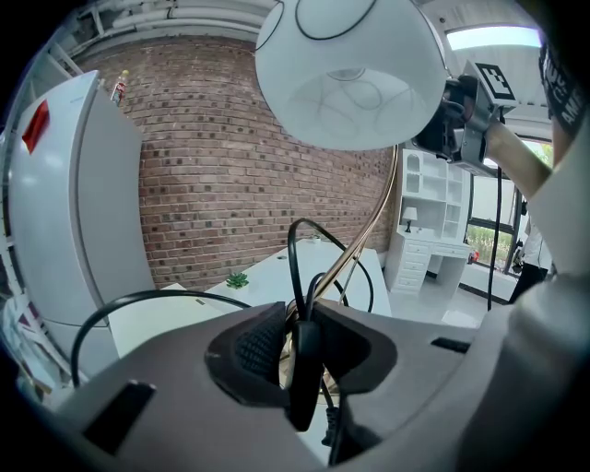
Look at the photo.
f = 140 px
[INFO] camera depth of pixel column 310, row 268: 67.5 centimetres
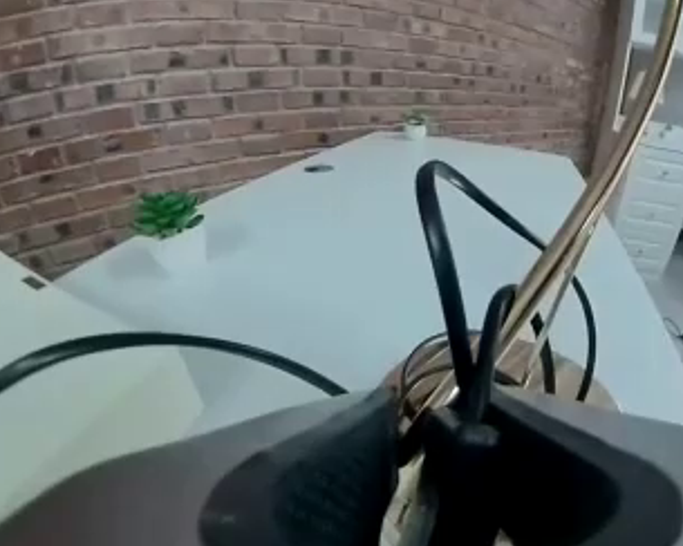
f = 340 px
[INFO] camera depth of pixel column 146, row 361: 19.2 centimetres
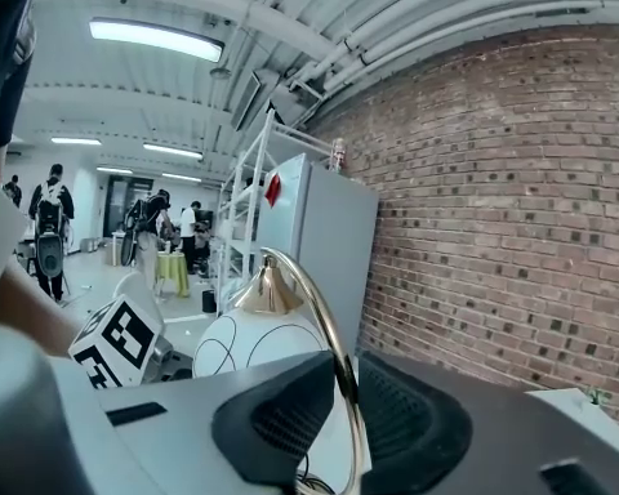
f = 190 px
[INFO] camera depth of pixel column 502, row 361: 50.5 centimetres
